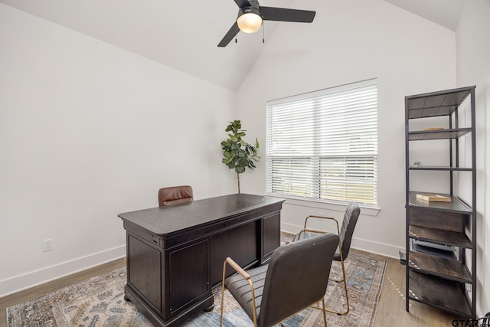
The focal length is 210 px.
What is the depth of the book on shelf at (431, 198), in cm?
197.8
